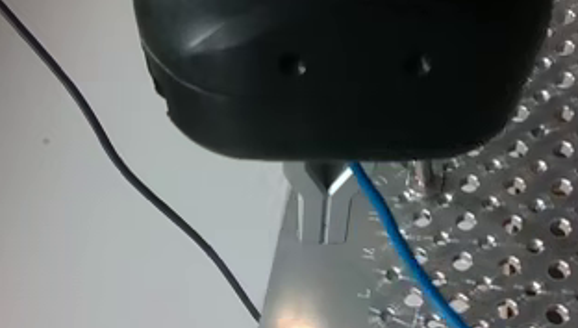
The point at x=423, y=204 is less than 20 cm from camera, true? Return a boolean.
False

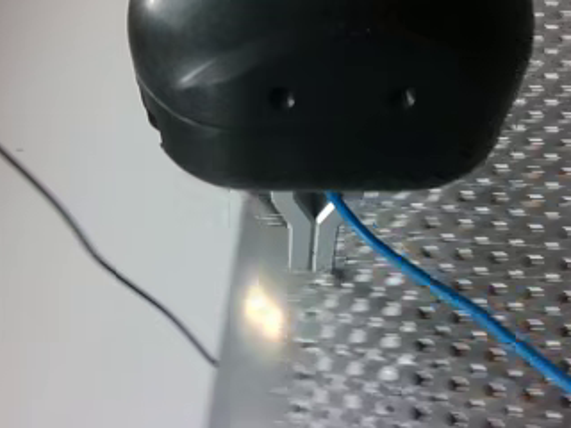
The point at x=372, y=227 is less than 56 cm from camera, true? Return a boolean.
True

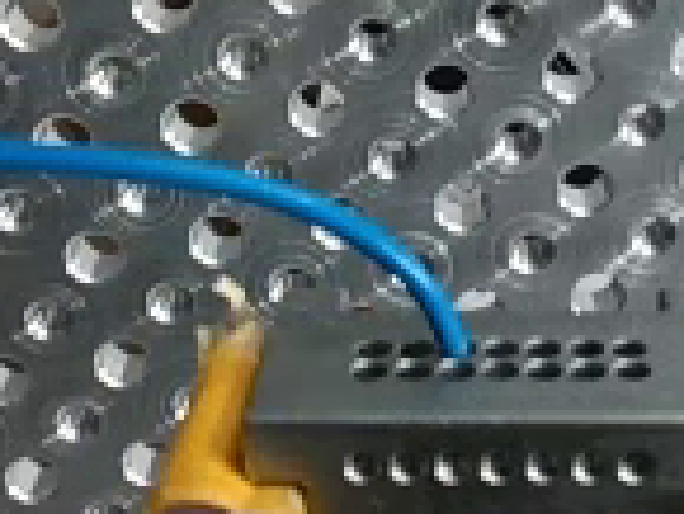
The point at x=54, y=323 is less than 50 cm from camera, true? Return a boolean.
True

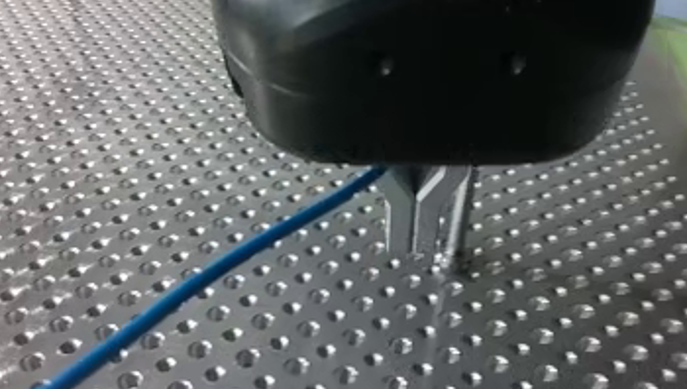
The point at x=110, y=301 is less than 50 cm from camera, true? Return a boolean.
True

